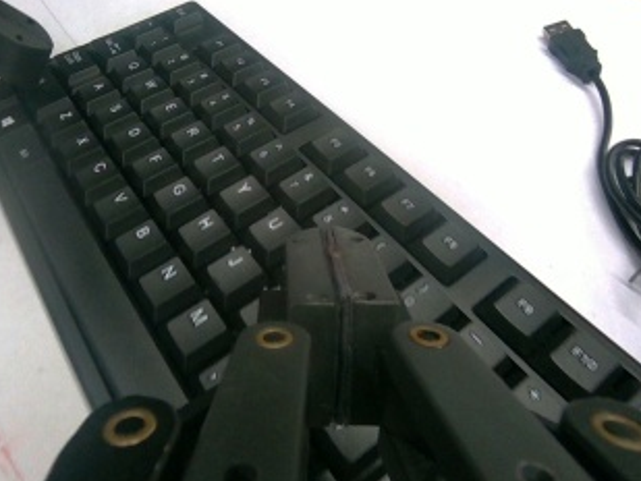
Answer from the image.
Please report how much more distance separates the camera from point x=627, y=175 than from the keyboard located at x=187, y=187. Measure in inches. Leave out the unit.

1.5

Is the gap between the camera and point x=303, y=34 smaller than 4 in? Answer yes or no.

No

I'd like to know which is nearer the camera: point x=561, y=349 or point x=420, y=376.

point x=420, y=376

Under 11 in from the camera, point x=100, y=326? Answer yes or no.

Yes

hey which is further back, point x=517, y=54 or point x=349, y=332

point x=517, y=54

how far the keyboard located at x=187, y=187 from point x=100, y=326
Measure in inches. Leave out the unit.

2.2

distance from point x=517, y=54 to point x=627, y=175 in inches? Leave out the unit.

3.6

